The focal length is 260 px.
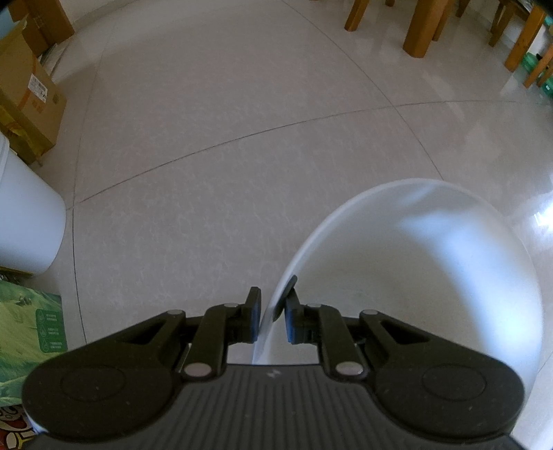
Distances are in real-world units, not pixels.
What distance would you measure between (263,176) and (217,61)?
34.7 centimetres

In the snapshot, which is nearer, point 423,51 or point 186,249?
point 186,249

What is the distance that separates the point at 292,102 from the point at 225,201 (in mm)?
238

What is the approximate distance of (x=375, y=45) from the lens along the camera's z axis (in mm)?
546

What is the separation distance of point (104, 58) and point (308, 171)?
759 millimetres

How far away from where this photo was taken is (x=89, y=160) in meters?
0.402

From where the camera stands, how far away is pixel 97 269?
1.101 ft

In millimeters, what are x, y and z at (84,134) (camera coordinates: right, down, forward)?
(-444, -221, 425)

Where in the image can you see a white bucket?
[24,222]

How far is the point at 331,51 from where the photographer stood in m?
0.517

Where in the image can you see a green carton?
[28, 332]

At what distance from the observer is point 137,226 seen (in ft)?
1.179

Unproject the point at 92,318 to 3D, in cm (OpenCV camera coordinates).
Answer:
(-29.9, 14.0, 31.1)

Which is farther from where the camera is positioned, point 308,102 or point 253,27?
point 253,27

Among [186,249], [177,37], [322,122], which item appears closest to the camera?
[186,249]

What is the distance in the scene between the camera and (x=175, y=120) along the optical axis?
428 mm

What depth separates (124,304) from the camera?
32.2cm

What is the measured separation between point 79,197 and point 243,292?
367 millimetres

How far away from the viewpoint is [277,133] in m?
0.420
